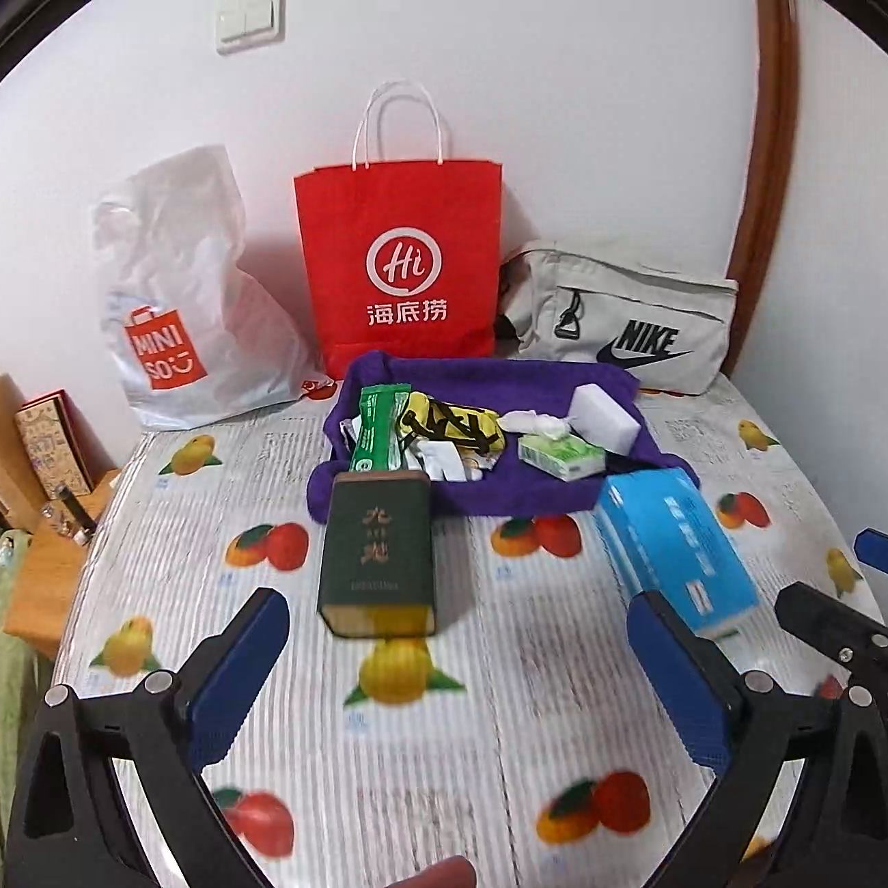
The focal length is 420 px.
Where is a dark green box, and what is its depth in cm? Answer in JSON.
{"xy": [376, 590], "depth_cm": 26.3}
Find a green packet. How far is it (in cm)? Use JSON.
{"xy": [380, 402], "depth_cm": 42.3}
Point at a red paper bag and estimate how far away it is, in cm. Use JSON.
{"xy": [398, 238], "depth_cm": 41.0}
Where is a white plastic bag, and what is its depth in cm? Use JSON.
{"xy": [201, 343], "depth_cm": 36.0}
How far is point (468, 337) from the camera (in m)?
0.518
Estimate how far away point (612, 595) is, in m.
0.331
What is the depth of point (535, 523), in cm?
38.2
